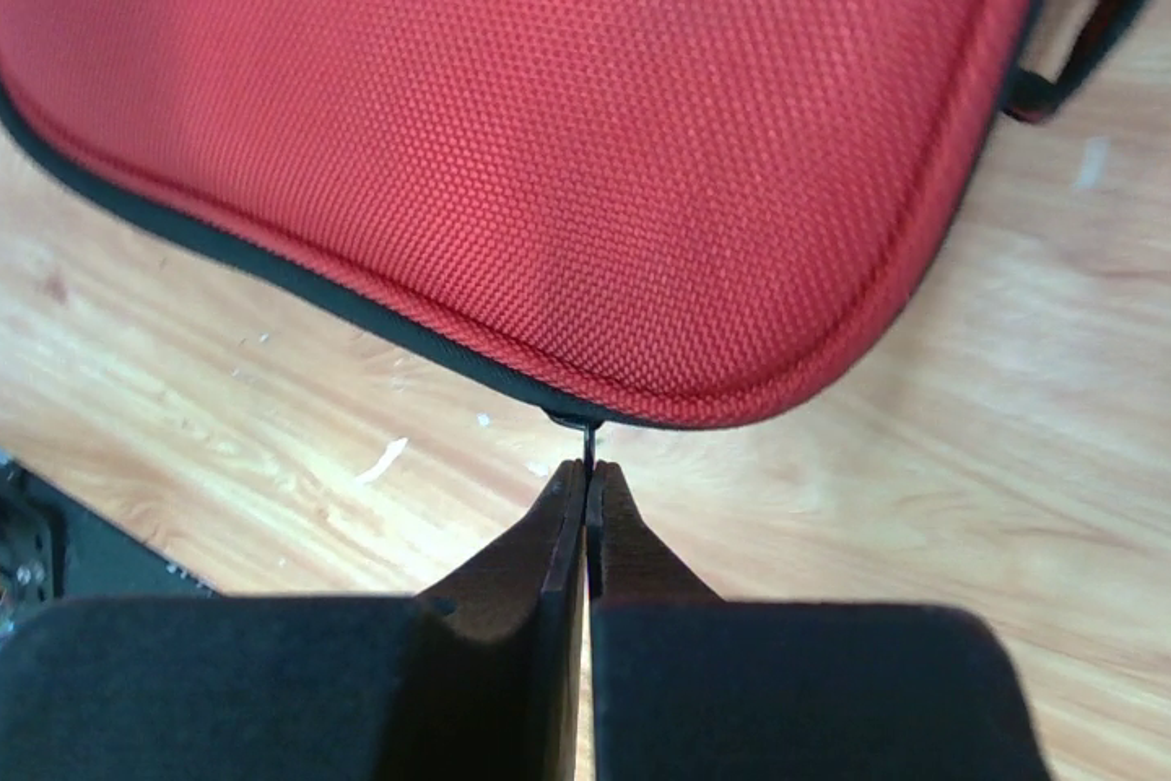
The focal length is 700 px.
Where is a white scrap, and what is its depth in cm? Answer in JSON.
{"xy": [1098, 145], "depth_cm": 15.6}
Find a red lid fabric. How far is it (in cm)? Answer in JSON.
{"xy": [633, 186], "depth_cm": 10.9}
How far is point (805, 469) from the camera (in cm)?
20.1
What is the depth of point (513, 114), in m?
0.112
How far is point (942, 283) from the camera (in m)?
0.176
